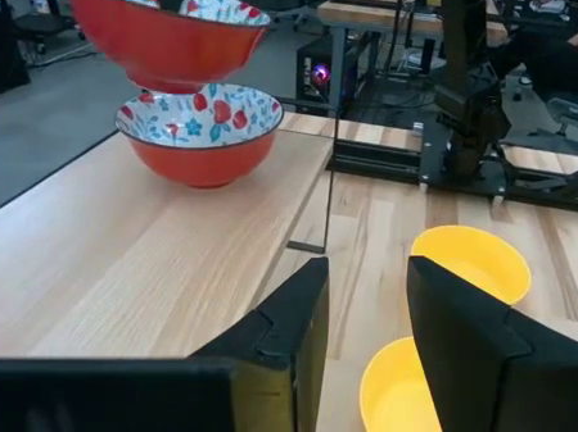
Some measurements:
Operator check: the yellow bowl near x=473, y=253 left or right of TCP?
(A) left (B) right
(B) right
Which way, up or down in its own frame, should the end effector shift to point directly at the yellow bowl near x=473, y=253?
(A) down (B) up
(A) down
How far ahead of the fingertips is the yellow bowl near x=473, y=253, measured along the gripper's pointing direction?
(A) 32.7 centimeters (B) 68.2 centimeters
(A) 32.7 centimeters
